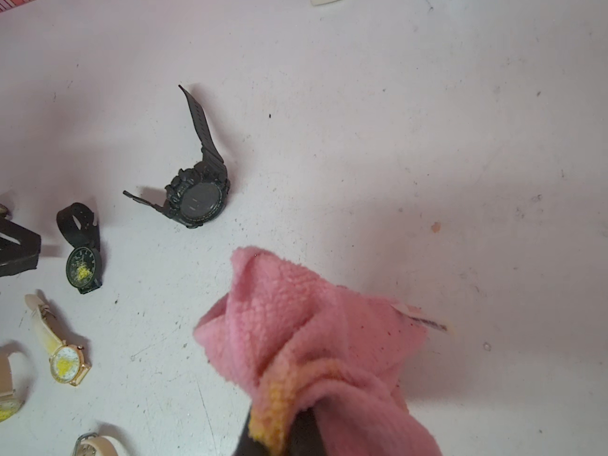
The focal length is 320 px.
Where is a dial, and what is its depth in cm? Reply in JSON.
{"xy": [81, 260], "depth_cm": 32.0}
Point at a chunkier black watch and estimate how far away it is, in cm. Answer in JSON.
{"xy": [197, 190], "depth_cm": 26.0}
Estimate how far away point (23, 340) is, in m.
0.333
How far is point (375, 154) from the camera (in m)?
0.256
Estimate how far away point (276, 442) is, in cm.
7.1
